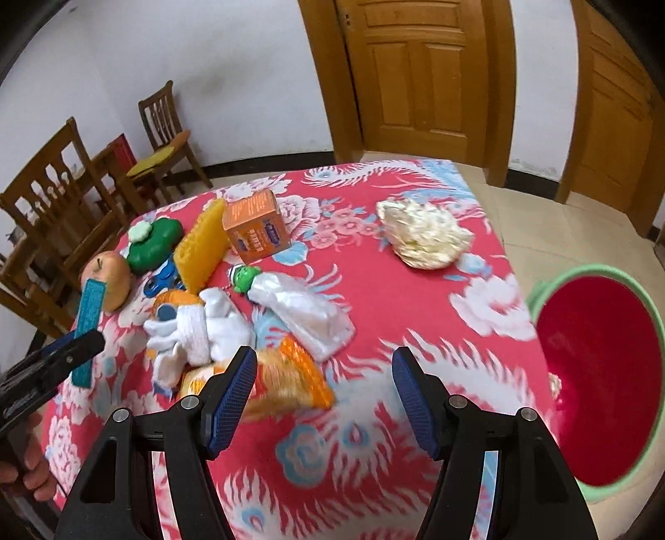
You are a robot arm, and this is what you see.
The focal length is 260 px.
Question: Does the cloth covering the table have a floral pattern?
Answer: Yes, the cloth is decorated with a floral pattern.

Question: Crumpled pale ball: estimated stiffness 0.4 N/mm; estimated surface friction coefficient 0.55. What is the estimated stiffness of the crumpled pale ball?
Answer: The estimated stiffness of the crumpled pale ball is 0.4 N/mm.

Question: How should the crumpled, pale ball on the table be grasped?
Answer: Gently, with light pressure.

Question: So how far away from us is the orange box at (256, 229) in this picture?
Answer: 0.210 metres

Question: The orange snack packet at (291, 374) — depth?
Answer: 0.143 metres

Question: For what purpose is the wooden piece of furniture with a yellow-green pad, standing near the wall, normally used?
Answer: It is normally used for sitting.

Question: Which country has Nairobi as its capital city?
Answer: Nairobi is the capital city of Kenya.

